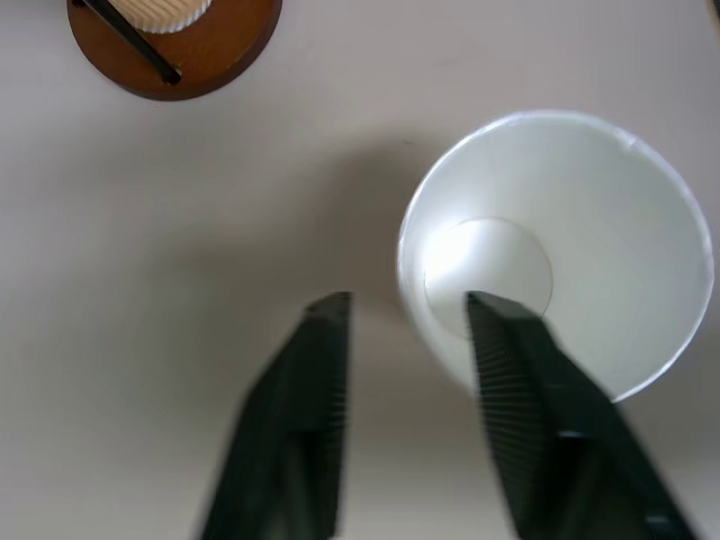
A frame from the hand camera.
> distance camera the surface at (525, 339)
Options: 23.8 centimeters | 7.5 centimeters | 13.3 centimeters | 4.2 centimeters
7.5 centimeters
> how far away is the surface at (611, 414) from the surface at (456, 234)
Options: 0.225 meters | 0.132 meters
0.132 meters
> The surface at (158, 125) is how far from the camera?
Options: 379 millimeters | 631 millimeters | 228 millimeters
228 millimeters
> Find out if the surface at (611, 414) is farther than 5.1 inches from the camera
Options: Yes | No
No
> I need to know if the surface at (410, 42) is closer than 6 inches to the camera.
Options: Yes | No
No
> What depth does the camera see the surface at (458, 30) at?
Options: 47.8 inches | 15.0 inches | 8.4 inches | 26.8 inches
8.4 inches
